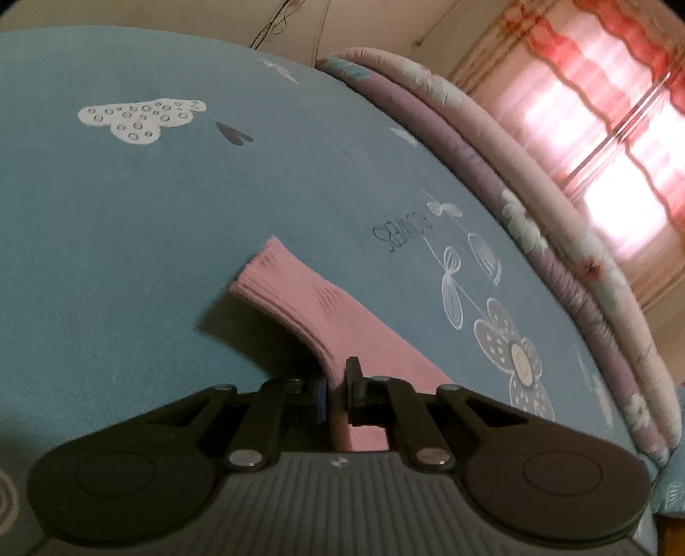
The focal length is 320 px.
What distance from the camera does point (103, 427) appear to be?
89mm

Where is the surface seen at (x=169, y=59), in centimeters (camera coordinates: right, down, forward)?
(-22.2, -30.4, 29.5)

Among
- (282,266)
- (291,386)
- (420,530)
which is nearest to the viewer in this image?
(420,530)

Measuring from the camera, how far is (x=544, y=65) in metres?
1.426

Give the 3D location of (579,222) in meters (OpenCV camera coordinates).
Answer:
(0.632, -0.178, 0.647)

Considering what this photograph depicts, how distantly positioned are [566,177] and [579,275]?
1.507 m

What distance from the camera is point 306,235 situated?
230 millimetres

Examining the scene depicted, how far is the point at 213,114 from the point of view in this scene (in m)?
0.263

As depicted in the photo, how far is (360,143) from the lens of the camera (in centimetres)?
44.3

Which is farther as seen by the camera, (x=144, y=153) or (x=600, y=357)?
(x=600, y=357)

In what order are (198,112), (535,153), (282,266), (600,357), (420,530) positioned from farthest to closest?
(535,153), (600,357), (198,112), (282,266), (420,530)

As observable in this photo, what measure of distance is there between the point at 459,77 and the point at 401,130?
5.643 ft

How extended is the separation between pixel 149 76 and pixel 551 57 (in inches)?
95.81

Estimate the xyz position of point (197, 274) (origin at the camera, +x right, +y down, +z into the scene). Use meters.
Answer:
(-0.074, -0.008, 0.157)

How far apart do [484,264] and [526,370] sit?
0.576 ft

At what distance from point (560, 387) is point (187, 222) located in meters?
0.507

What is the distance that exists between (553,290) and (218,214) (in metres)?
0.826

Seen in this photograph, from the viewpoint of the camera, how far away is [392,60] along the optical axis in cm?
74.6

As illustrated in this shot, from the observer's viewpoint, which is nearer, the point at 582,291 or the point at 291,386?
the point at 291,386

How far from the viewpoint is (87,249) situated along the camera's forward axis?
0.123m

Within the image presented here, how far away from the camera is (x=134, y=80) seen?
0.741 feet

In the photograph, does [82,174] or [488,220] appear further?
[488,220]

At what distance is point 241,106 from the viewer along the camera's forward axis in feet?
1.014
